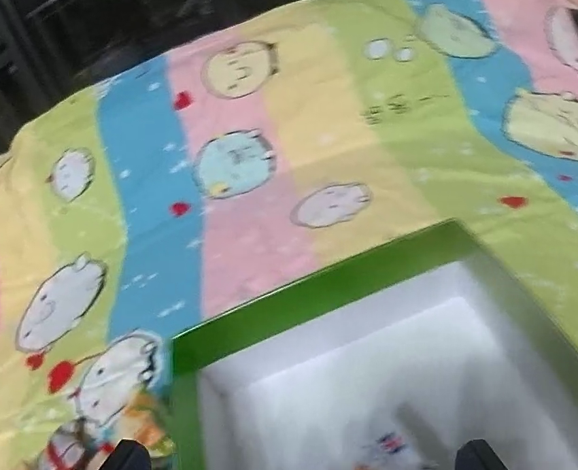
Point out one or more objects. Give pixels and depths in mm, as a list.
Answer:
- green box (190, 462): 190 mm
- pastel striped bedspread (377, 122): 526 mm

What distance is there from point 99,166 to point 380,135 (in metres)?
0.392

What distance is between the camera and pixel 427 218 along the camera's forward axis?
382 mm

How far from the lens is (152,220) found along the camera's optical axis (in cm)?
56.3

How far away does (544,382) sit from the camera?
191 mm

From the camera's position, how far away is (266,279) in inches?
15.23

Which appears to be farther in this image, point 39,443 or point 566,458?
point 39,443

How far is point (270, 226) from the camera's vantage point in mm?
456

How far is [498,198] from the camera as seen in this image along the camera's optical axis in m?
0.376

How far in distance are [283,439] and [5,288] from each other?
549 millimetres

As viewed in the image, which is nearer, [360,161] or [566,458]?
[566,458]

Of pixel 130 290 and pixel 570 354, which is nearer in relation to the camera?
pixel 570 354

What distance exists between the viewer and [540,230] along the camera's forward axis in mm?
324

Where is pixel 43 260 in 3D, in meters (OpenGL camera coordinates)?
(-0.374, -0.021, -0.565)

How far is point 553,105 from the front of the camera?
0.472m

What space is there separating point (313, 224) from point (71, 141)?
40.5 cm

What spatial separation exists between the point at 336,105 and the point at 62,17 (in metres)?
1.010

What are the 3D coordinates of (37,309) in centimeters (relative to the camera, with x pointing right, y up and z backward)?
(-36.0, -8.7, -51.7)
